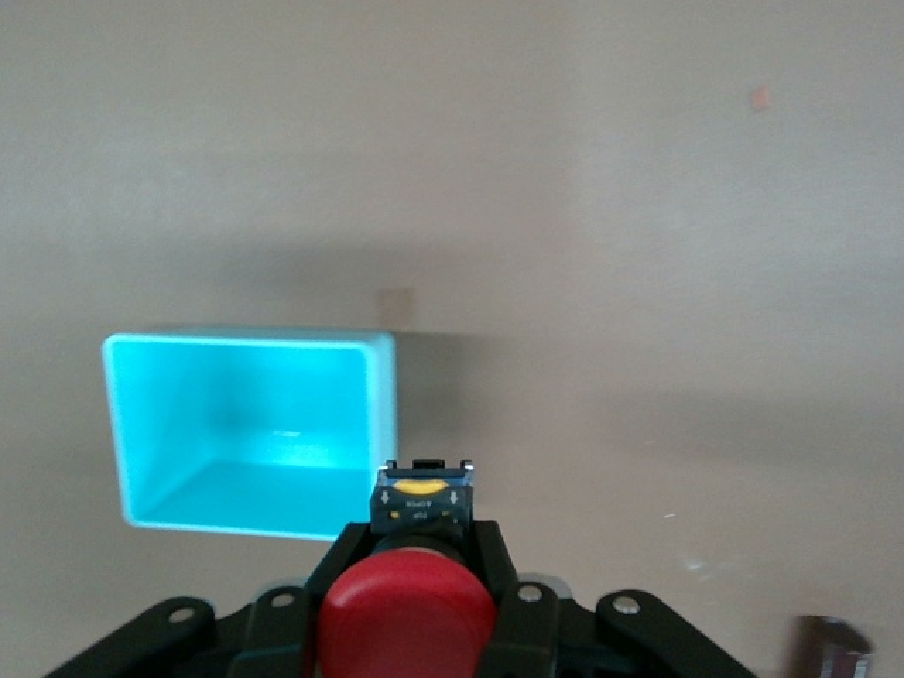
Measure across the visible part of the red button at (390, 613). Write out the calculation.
Real span ≈ 3.6 cm
Edge pixels: (319, 613), (495, 613)
Span in pixels = 495 - 319 = 176 px
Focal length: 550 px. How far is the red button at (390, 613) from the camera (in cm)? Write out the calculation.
Distance = focal length * real span / span in pixels = 550 * 3.6 / 176 = 11.2 cm
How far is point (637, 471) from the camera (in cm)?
33.7
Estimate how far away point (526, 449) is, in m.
0.342
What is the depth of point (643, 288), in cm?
31.5
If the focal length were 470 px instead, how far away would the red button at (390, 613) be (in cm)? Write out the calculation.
Distance = focal length * real span / span in pixels = 470 * 3.6 / 176 = 9.6 cm
